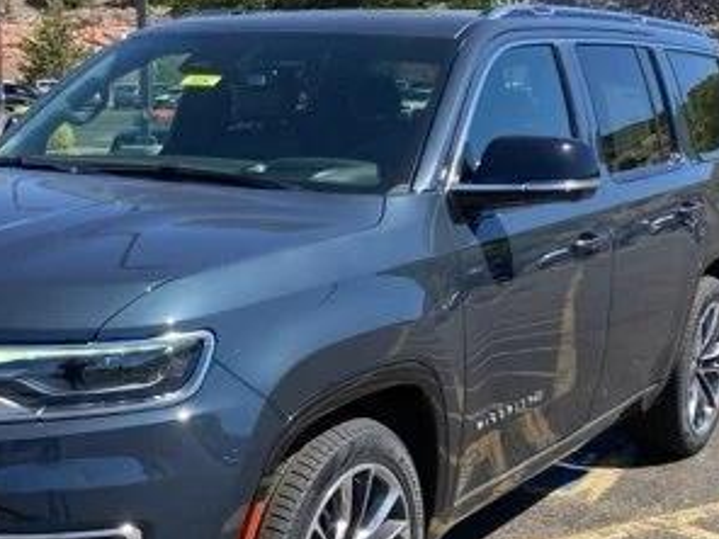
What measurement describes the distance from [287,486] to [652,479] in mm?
3284

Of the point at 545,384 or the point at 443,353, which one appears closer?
the point at 443,353

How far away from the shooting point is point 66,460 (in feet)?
9.27

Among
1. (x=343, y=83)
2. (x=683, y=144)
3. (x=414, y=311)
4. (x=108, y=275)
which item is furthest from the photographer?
(x=683, y=144)

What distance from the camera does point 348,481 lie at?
11.6 feet

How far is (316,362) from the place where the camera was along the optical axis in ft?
10.7

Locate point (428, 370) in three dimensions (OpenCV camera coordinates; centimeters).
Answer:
(18, 27, 374)

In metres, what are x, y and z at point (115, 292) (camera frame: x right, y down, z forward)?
(-0.53, 0.05, 2.97)

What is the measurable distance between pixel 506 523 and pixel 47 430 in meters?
2.99

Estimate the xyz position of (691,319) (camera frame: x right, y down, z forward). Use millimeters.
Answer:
(1397, 217, 6037)

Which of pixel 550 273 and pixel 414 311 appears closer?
pixel 414 311

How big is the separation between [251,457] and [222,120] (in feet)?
5.31

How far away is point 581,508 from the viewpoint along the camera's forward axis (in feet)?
18.7

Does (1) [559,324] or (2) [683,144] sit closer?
(1) [559,324]

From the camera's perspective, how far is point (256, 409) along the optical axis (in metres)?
3.08

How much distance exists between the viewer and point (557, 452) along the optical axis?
4.79 meters

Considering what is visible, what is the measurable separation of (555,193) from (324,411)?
42.0 inches

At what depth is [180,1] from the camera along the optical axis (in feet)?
111

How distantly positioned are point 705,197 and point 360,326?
2.98 meters

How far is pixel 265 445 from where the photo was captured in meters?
3.11

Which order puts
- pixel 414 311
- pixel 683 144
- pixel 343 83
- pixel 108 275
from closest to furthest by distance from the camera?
pixel 108 275
pixel 414 311
pixel 343 83
pixel 683 144

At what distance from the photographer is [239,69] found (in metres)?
4.52

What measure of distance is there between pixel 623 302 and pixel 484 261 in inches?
47.7
